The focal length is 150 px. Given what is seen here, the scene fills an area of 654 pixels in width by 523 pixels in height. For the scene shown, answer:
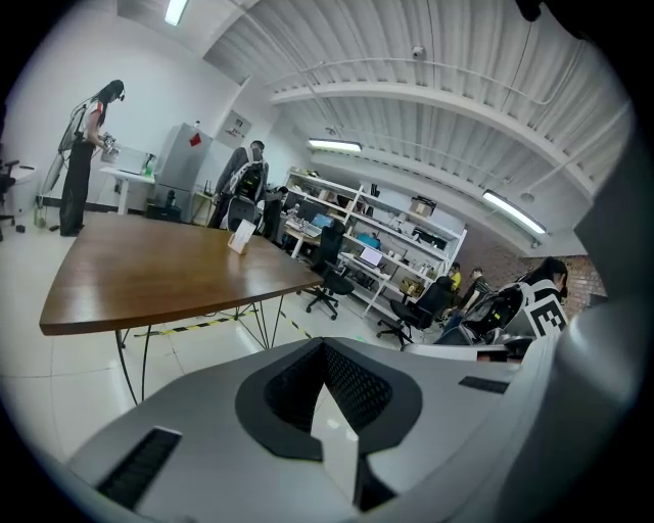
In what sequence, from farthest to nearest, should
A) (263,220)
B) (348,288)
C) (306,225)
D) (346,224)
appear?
(346,224) → (306,225) → (263,220) → (348,288)

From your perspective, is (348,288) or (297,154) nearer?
(348,288)

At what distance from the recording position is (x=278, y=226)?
2.028 metres

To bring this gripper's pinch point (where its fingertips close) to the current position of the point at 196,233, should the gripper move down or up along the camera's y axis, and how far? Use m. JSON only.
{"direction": "up", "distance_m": 0.168}

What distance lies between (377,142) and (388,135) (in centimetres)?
39.3

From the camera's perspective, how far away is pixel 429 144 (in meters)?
1.787

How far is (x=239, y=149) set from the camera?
1.445 m

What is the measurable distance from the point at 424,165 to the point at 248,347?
3715 millimetres

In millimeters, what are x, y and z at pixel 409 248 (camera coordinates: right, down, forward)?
(2237, -224, 3720)

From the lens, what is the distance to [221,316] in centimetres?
109.1

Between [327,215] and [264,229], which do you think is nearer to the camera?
[264,229]

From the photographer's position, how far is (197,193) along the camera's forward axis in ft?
6.084

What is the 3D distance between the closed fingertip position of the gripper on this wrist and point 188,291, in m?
0.384

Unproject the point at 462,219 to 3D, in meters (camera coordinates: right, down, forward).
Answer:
(3.132, -0.864, 2.732)

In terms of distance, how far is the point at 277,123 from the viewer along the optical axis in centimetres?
260.5

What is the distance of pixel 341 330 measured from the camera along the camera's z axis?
173.0cm

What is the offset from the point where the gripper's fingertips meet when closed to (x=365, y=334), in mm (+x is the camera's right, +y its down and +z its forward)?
(534, 957, 1736)

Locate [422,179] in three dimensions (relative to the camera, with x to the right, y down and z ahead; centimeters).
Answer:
(214.2, -169.6, 279.4)

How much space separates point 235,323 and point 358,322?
5.246 feet

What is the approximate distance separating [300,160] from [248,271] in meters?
4.185

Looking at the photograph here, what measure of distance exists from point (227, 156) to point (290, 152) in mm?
1727

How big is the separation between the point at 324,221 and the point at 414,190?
217.1 cm

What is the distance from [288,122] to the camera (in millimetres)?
2799

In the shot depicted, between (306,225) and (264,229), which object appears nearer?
(264,229)

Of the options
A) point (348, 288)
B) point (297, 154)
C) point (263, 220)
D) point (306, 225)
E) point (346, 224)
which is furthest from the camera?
point (297, 154)

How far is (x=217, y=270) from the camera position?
0.446 meters

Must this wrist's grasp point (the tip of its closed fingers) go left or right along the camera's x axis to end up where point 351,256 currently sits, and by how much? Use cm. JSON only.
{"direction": "right", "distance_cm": 42.3}
